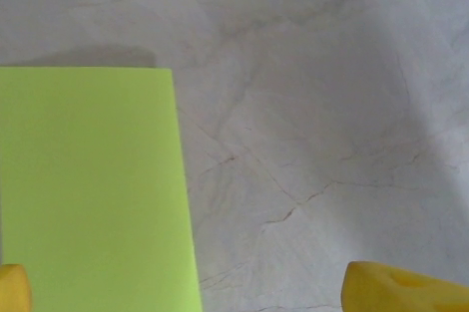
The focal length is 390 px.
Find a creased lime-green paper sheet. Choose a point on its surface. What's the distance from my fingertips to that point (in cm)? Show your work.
Where the fingertips would meet: pixel (185, 285), depth ≈ 9.3 cm
Creased lime-green paper sheet: pixel (93, 197), depth ≈ 20.3 cm
Ahead = object depth − fingertip depth = 20.3 − 9.3 = 11.0 cm
Right of the fingertips ≈ -4.7 cm
Down from the fingertips ≈ -0.4 cm
Total distance = √(ahead² + right² + down²) = √(11.0² + (-4.7)² + (-0.4)²) = 12.0 cm
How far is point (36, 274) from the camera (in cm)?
18.5
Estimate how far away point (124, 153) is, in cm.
21.4
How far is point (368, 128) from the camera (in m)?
0.299
